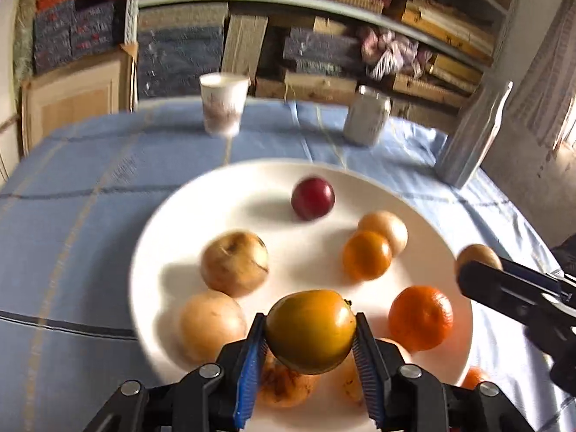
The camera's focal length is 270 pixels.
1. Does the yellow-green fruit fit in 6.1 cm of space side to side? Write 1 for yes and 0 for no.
1
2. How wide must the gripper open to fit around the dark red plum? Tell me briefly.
The dark red plum measures 4 cm across.
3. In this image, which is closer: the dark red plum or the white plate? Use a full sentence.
Between the dark red plum and the white plate, the one more in the foreground is the white plate.
